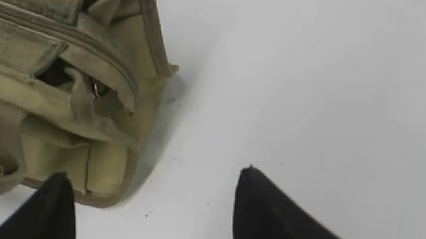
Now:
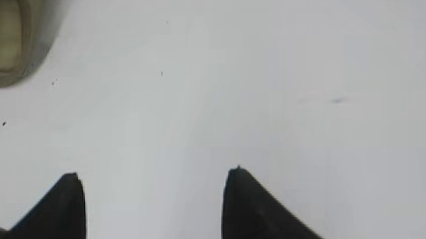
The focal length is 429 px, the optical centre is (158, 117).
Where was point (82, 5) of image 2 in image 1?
[193, 125]
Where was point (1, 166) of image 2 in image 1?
out of view
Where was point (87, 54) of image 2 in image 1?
[187, 187]
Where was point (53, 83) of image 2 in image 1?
[148, 214]
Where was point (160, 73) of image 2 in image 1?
hidden
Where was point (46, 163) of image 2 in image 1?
out of view
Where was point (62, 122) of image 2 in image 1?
out of view
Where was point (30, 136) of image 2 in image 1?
out of view
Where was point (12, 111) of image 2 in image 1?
[104, 237]
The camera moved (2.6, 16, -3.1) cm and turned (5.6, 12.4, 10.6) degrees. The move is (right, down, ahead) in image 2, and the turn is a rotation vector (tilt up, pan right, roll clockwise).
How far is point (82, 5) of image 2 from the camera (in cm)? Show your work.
Match in image 1: (193, 125)
Lens distortion: small
With the camera's turn undone = (193, 125) rotated by (-5.6, -12.4, -10.6) degrees = (105, 169)
Shift in y = 169 − 5 = 164 px
Pixels from centre = 169 − 117 = 52 px
Depth = (focal length × move down − pixels from centre × move ahead) ÷ shift = (429 × 16 − 52 × (-3.1)) ÷ 164 = (6864 − (-161.2)) ÷ 164 = 7025.2 ÷ 164 = 42.8 cm
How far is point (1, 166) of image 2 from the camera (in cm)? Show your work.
Match in image 1: out of view, so can't triangulate
Estimated depth ≈ 35.6 cm
